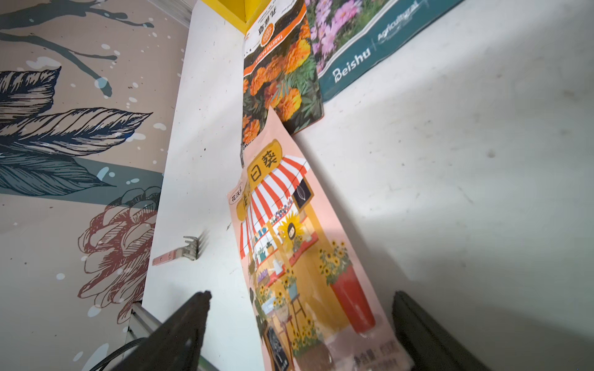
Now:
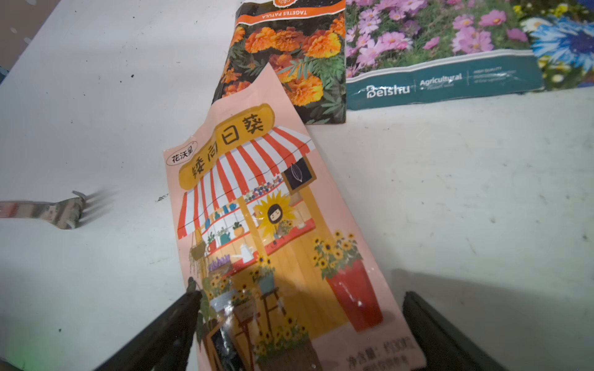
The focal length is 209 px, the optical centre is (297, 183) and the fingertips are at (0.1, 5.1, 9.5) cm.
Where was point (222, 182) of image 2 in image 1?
[255, 211]
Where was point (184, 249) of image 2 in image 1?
[245, 266]
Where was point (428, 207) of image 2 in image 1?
[409, 166]
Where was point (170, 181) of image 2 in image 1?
[232, 216]
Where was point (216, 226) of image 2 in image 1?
[257, 247]
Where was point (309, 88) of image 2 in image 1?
[290, 101]
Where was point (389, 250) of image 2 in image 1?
[376, 225]
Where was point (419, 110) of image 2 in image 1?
[386, 66]
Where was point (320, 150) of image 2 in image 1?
[310, 154]
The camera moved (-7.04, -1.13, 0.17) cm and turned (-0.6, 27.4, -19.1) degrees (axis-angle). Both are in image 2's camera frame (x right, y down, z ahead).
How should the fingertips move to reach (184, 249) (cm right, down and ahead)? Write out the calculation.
Match in image 1: (245, 266)
Lens distortion: small
Without the rotation = (245, 266) rotated by (0.6, -27.4, 19.1) degrees = (78, 242)
Shift in x = 78 - 184 = -106 px
Pixels from centre = 78 - 297 = -219 px
Depth = (focal length · move right - pixels from centre · move ahead) / shift = (209 · (-7.04) - (-219) · 0.17) / (-106) = (-1471.36 - (-37.23)) / (-106) = -1434.13 / (-106) = 13.5 cm
Right of the camera ≈ -7.4 cm
Down from the camera ≈ 4.0 cm
From the fingertips = (right, down, depth) - fingertips = (-7.4, 4.0, 13.5) - (0.1, 5.1, 9.5) = (-7.5, -1.1, 4.0) cm
Between the fingers? no
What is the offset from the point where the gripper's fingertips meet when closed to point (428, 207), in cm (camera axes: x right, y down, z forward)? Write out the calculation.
Match in image 1: (409, 166)
Lens distortion: small
Without the rotation = (409, 166) rotated by (0.6, -27.4, 19.1) degrees = (301, 184)
Shift in x = 301 - 428 = -127 px
Pixels from centre = 301 - 297 = 4 px
Depth = (focal length · move right - pixels from centre · move ahead) / shift = (209 · (-7.04) - 4 · 0.17) / (-127) = (-1471.36 - 0.68) / (-127) = -1472.04 / (-127) = 11.6 cm
Right of the camera = (x - centre x) · depth / focal length = (428 - 297) · 11.6 / 209 = 7.3 cm
Down from the camera = (y - centre y) · depth / focal length = (207 - 183) · 11.6 / 209 = 1.3 cm
From the fingertips = (right, down, depth) - fingertips = (7.3, 1.3, 11.6) - (0.1, 5.1, 9.5) = (7.2, -3.8, 2.1) cm
Between the fingers? no
